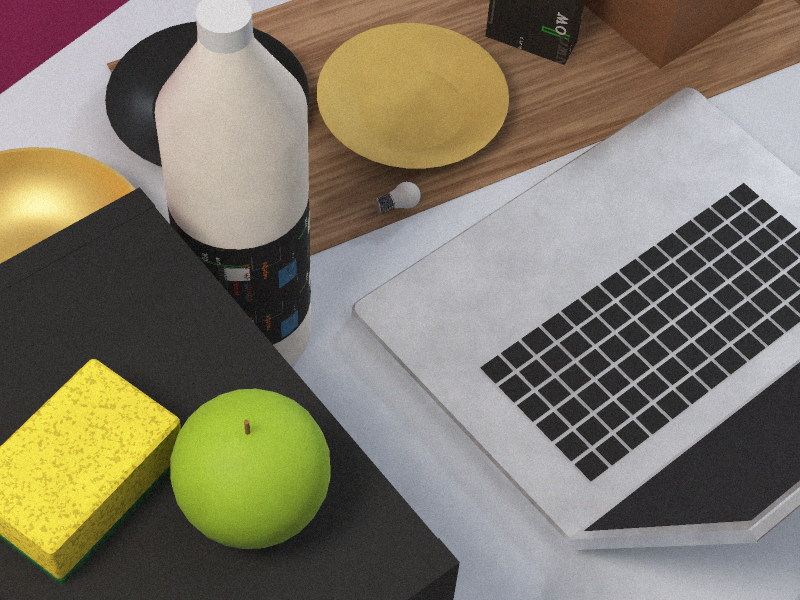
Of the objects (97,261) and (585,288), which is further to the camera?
(585,288)

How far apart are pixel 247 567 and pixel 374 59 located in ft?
1.82

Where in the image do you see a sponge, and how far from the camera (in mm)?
(82,468), 753 mm

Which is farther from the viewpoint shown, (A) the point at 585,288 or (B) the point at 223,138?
(A) the point at 585,288

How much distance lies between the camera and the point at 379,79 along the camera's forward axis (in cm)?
121.4

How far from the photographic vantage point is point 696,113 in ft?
3.93

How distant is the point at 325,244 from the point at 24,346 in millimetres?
334

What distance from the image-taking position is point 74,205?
112.4 cm

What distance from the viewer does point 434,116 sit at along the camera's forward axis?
3.921ft

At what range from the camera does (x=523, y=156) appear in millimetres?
1181

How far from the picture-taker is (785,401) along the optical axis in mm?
987

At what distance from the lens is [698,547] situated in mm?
1006

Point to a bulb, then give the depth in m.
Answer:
(399, 198), 1.135 m

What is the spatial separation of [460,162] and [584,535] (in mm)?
331

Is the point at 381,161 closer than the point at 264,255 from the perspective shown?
No

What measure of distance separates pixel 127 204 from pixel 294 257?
4.87 inches

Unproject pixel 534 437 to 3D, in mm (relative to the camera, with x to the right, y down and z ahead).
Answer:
(90, 92, 1031)

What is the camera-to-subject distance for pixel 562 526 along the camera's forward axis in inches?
39.19

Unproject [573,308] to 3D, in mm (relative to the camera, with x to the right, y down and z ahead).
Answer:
(122, 6, 1089)
